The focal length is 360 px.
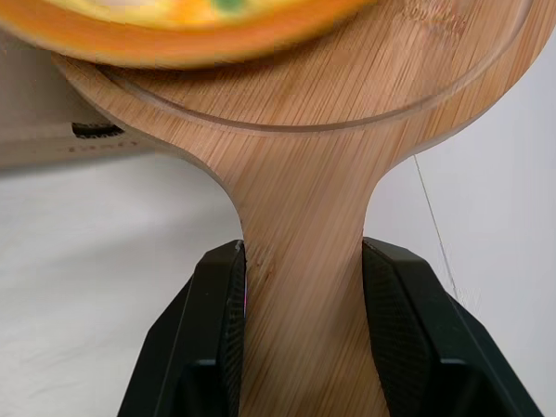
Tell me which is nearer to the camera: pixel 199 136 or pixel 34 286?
pixel 199 136

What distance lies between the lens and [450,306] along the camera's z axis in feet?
0.216

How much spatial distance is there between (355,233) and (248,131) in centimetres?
4.2

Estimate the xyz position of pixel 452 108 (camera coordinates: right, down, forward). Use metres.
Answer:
(0.054, -0.031, 0.112)

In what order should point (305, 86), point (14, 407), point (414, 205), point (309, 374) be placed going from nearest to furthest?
point (309, 374)
point (305, 86)
point (14, 407)
point (414, 205)

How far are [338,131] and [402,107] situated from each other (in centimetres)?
2.2

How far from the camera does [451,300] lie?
0.067 m

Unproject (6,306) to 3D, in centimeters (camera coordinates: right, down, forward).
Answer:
(-11.5, 4.2, 15.0)

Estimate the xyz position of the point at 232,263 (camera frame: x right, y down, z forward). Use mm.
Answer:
(-10, 12, 78)

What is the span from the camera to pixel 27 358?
15.1 centimetres

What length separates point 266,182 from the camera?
0.100 meters

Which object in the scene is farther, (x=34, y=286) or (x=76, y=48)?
(x=34, y=286)

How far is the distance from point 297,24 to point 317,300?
78 millimetres

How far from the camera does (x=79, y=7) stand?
0.347ft

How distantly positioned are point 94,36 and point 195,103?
0.101 feet

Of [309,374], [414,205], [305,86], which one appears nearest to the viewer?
[309,374]

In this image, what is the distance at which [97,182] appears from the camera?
171 mm

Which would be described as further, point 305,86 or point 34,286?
point 34,286

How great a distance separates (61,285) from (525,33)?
0.677ft

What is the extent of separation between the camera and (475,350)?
6.0 centimetres

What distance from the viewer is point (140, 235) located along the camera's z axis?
0.581 ft

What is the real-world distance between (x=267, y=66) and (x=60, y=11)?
0.193ft

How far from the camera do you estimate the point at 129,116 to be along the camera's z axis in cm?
10.4
